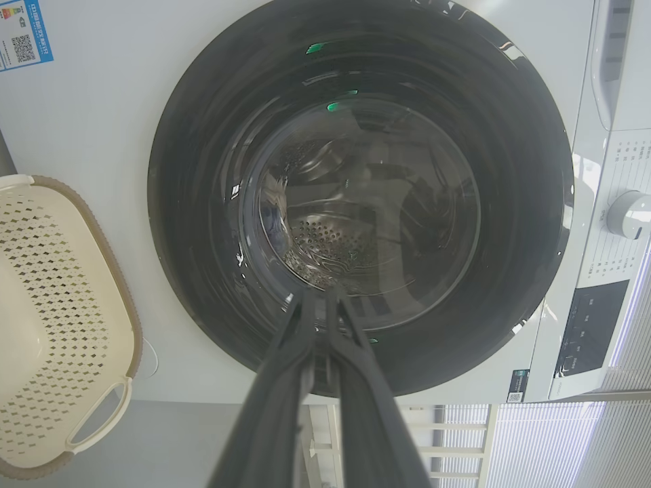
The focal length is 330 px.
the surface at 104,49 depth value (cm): 34
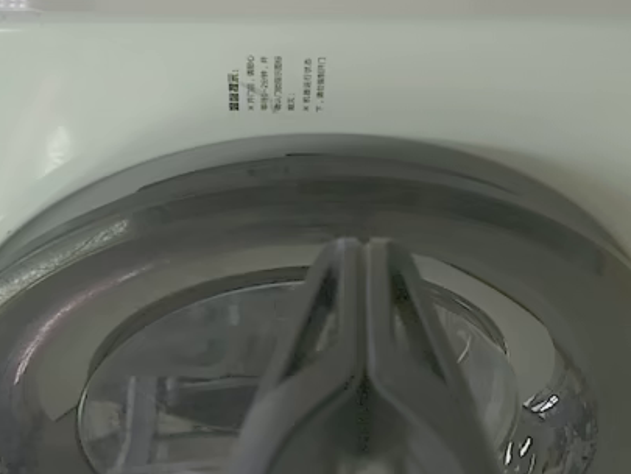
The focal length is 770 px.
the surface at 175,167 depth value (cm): 36
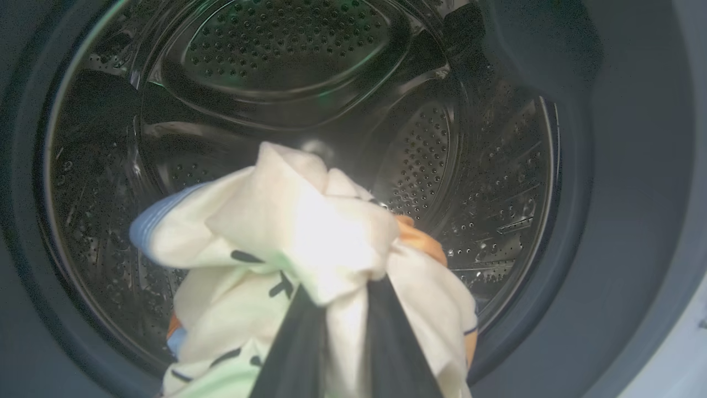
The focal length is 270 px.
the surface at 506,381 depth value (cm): 17
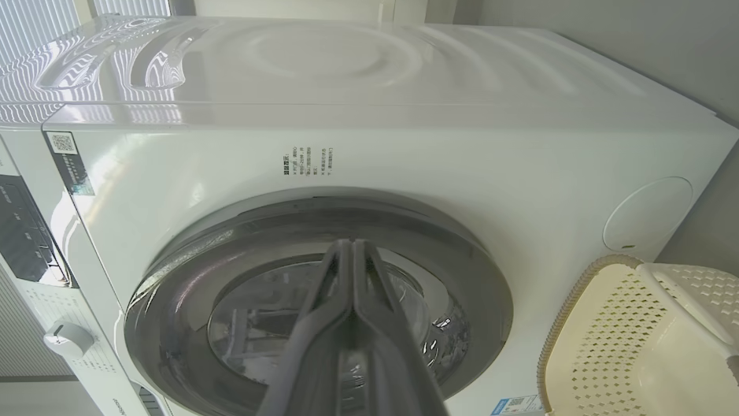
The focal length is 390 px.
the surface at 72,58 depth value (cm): 40
